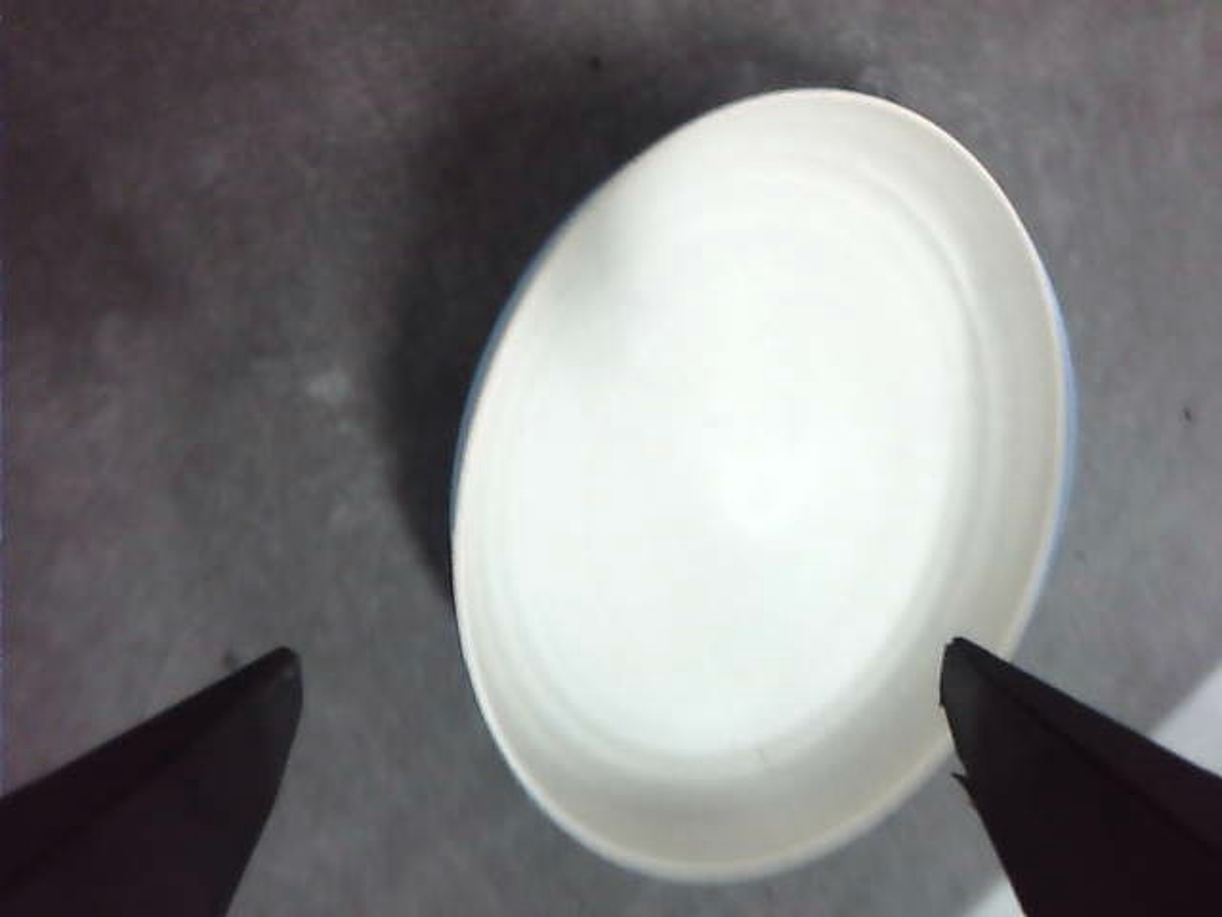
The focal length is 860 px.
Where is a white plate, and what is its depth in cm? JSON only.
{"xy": [766, 480], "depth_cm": 24.8}
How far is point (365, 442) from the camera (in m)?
0.205
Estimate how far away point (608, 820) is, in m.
0.226
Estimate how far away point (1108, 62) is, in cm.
28.9
